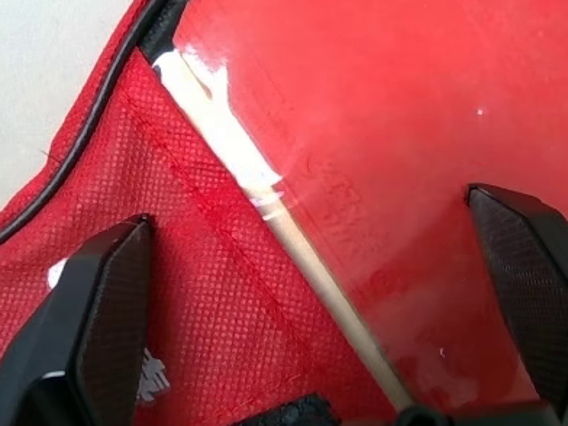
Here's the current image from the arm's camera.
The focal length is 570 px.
camera proximity the spot at pixel x=110, y=318 vs the spot at pixel x=238, y=167: the spot at pixel x=110, y=318
Euclidean the paddle near x=507, y=84–the spot at pixel x=55, y=390: 11.8 cm
depth at the paddle near x=507, y=84: 13.8 cm
viewer distance to the spot at pixel x=55, y=390: 8.1 cm
the spot at pixel x=378, y=225 distance from viewpoint: 13.3 cm
the spot at pixel x=238, y=167–the spot at pixel x=371, y=348 distance: 5.3 cm
camera range to the spot at pixel x=120, y=289: 10.6 cm
the spot at pixel x=378, y=225 → the spot at pixel x=120, y=289 length: 6.0 cm
